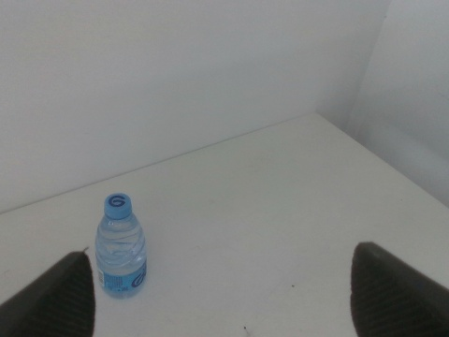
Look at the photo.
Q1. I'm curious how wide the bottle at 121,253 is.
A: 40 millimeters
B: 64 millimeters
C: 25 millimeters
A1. B

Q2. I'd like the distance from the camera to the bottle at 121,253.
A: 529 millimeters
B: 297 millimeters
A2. A

